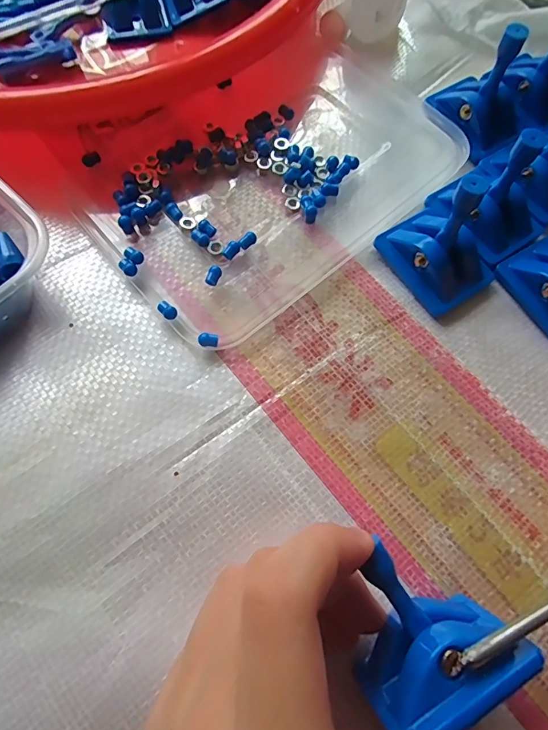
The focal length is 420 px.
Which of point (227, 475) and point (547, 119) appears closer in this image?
point (227, 475)

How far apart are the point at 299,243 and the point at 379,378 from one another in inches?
2.73

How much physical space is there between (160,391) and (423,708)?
0.405ft

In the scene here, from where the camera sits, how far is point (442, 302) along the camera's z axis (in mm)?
176

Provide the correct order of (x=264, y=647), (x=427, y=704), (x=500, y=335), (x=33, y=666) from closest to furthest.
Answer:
1. (x=264, y=647)
2. (x=427, y=704)
3. (x=33, y=666)
4. (x=500, y=335)

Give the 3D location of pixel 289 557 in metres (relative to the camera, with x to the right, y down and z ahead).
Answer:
(0.003, 0.044, 0.096)

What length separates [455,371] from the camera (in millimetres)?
170

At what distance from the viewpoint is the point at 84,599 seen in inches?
5.37

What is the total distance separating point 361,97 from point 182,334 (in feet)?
0.506

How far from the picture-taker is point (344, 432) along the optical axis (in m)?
0.160

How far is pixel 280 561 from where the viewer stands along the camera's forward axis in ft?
0.314

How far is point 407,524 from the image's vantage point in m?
0.150

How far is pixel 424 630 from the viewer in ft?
0.385

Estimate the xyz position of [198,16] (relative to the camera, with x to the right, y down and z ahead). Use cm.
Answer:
(-4.1, -18.9, 22.9)

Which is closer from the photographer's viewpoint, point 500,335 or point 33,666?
point 33,666

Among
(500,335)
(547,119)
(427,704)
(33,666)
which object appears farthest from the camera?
(547,119)

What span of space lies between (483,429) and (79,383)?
15.5 centimetres

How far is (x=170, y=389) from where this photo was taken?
0.163 metres

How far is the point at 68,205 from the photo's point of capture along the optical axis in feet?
0.623

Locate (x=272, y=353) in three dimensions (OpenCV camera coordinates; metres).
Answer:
(0.000, -0.005, 0.170)

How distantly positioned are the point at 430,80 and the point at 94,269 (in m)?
0.205

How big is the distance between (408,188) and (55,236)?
16.3 cm
